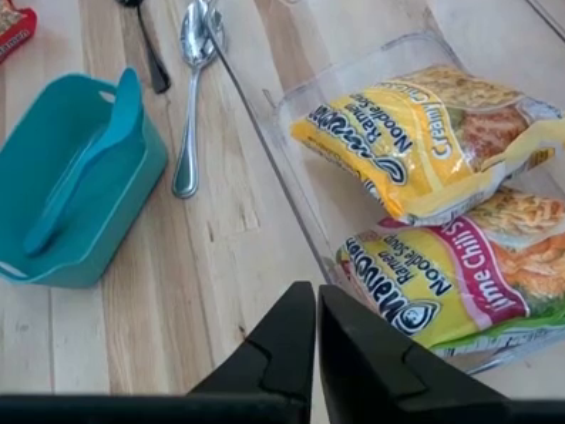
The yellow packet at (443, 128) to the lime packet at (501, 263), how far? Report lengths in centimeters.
Approximately 7.7 cm.
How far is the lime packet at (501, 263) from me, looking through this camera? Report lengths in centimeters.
Approximately 20.4 cm.
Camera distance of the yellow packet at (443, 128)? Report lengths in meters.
Approximately 0.241 m.
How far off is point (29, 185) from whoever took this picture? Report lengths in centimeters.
Approximately 36.8 cm.
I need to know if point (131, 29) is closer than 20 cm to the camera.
No.
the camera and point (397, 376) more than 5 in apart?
No.
